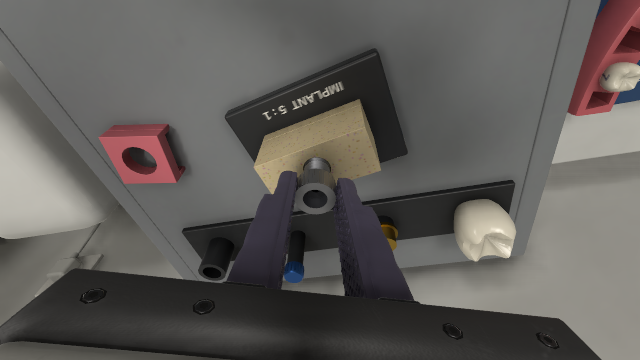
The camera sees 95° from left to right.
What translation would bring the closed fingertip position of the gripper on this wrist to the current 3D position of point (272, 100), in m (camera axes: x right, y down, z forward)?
(-0.037, -0.074, 0.039)

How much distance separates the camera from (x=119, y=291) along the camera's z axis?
6.8cm

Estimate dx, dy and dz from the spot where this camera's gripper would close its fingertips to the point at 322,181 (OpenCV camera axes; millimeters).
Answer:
(5, -6, -15)

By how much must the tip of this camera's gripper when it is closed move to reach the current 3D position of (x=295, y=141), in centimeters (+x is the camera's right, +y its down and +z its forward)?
(-1.6, -3.8, 2.4)

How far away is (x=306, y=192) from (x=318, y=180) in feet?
0.070

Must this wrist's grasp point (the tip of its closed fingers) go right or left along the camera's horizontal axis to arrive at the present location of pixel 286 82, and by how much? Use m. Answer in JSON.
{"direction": "left", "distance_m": 0.026}

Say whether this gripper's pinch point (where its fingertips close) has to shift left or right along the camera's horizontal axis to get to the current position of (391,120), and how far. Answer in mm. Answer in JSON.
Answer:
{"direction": "right", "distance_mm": 65}

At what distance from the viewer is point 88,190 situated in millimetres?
410

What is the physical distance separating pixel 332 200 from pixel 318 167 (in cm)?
2.8

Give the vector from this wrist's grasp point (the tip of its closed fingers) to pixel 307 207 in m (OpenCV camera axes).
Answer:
(-0.006, 0.012, -0.004)

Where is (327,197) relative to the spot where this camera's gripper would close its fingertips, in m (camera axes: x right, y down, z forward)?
(0.008, 0.004, -0.010)

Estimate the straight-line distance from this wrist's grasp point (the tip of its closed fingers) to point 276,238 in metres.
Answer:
0.093

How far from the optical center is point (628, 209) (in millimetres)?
419

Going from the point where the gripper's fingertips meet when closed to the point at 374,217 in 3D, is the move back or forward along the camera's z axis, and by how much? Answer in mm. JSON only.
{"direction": "back", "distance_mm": 58}

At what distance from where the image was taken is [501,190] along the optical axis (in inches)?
12.16

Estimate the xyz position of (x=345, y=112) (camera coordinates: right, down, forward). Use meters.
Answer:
(0.020, -0.053, 0.235)

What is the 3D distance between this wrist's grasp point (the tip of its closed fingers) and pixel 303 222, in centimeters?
14.5

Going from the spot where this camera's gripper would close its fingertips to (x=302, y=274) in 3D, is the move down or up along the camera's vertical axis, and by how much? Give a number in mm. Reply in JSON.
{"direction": "down", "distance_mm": 92}

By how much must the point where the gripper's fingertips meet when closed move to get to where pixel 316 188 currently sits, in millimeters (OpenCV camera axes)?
(1, -2, -14)

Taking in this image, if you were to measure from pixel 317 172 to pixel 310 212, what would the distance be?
0.029 m
